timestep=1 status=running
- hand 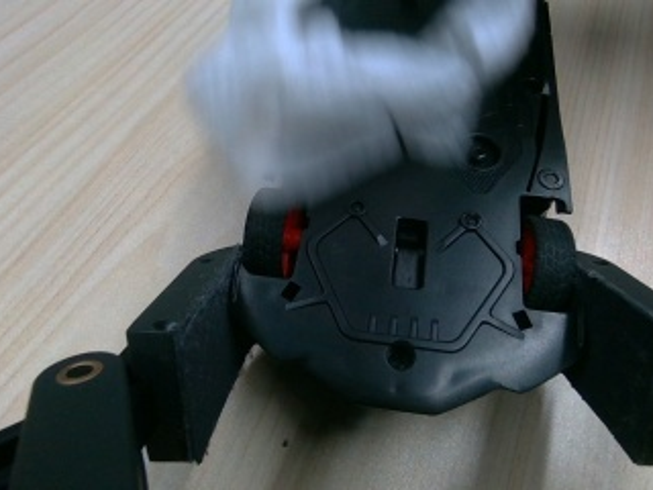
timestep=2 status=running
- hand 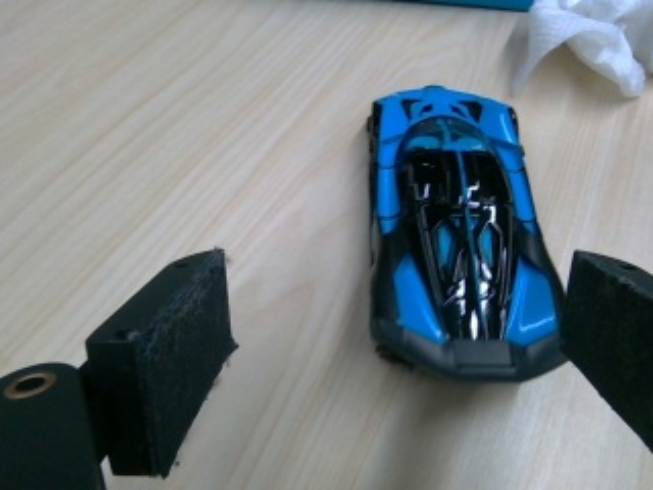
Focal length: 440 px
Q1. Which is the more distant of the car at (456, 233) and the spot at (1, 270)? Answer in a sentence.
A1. Looking at the car at (456, 233) and the spot at (1, 270), the one further back is the spot at (1, 270).

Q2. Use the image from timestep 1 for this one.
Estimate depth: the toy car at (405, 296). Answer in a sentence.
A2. Relative to the camera, the toy car at (405, 296) sits at a depth of 7.5cm.

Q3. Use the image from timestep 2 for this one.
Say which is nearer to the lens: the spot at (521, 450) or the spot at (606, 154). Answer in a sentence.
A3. Between the spot at (521, 450) and the spot at (606, 154), the one that comes first in depth is the spot at (521, 450).

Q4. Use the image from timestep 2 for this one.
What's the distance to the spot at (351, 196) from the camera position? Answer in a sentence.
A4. The estimated depth of the spot at (351, 196) from the camera is 20.4cm.

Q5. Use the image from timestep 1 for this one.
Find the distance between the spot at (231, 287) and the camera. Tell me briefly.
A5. The spot at (231, 287) is at a depth of 8.4cm.

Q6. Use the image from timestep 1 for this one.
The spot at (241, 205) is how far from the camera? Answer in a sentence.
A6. Seen from the camera, the spot at (241, 205) lies at a depth of 13.5cm.

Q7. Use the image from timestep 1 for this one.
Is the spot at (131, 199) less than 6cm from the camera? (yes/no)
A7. No

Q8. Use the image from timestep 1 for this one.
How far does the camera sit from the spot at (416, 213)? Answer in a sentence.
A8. In camera coordinates, the spot at (416, 213) has a depth of 8.1cm.

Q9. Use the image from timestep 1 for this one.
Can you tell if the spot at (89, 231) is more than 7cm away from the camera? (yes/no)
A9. Yes

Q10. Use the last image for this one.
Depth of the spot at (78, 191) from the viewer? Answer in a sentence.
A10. The estimated depth of the spot at (78, 191) from the camera is 21.3cm.

